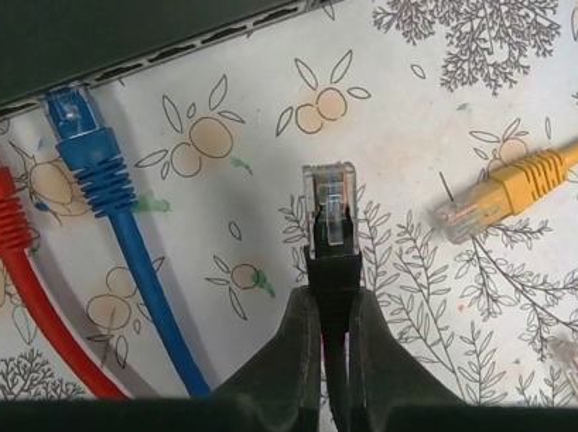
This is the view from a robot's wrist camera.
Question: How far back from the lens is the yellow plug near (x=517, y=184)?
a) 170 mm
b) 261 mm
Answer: a)

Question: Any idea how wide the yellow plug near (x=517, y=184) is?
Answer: 15 mm

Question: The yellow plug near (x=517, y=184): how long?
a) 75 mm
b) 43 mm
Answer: b)

